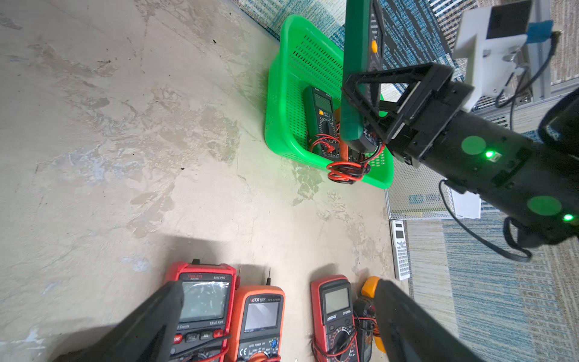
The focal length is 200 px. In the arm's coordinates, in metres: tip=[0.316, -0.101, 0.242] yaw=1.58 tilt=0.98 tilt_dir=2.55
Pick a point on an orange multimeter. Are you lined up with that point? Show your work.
Orange multimeter: at (258, 302)
Going straight down, the gripper lands at: (173, 260)
Gap right in the picture ≈ 0.109 m
Gap up in the picture ≈ -0.056 m
Picture right, in the arm's axes = (cos(yaw), sin(yaw)) = (cos(1.58), sin(1.58)) = (-0.009, 1.000)
Picture up, in the arm's axes = (-sin(yaw), cos(yaw)) = (-1.000, -0.009)
Move = gap right * picture right + gap up * picture up = 0.109 * (-0.009, 1.000) + (-0.056) * (-1.000, -0.009) = (0.055, 0.110) m
Goal = tip + move = (0.316, -0.101) + (0.055, 0.110) = (0.371, 0.009) m
Length of the move = sqrt(0.055^2 + 0.110^2) = 0.123 m
Lined up (within 0.02 m)? 0.123 >= 0.02, so no
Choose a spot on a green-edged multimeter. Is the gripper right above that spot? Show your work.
Green-edged multimeter: at (318, 103)
Going straight down, the gripper lands at: (173, 260)
Gap right in the picture ≈ 0.253 m
Gap up in the picture ≈ 0.297 m
Picture right, in the arm's axes = (cos(yaw), sin(yaw)) = (cos(1.58), sin(1.58)) = (-0.009, 1.000)
Picture up, in the arm's axes = (-sin(yaw), cos(yaw)) = (-1.000, -0.009)
Move = gap right * picture right + gap up * picture up = 0.253 * (-0.009, 1.000) + 0.297 * (-1.000, -0.009) = (-0.299, 0.250) m
Goal = tip + move = (0.316, -0.101) + (-0.299, 0.250) = (0.017, 0.149) m
Length of the move = sqrt((-0.299)^2 + 0.250^2) = 0.390 m
Lined up (within 0.02 m)? 0.390 >= 0.02, so no
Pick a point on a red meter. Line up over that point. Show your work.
Red meter: at (334, 344)
Going straight down, the gripper lands at: (173, 260)
Gap right in the picture ≈ 0.286 m
Gap up in the picture ≈ -0.151 m
Picture right, in the arm's axes = (cos(yaw), sin(yaw)) = (cos(1.58), sin(1.58)) = (-0.009, 1.000)
Picture up, in the arm's axes = (-sin(yaw), cos(yaw)) = (-1.000, -0.009)
Move = gap right * picture right + gap up * picture up = 0.286 * (-0.009, 1.000) + (-0.151) * (-1.000, -0.009) = (0.148, 0.287) m
Goal = tip + move = (0.316, -0.101) + (0.148, 0.287) = (0.464, 0.186) m
Length of the move = sqrt(0.148^2 + 0.287^2) = 0.323 m
Lined up to begin with (within 0.02 m)? 0.323 >= 0.02, so no
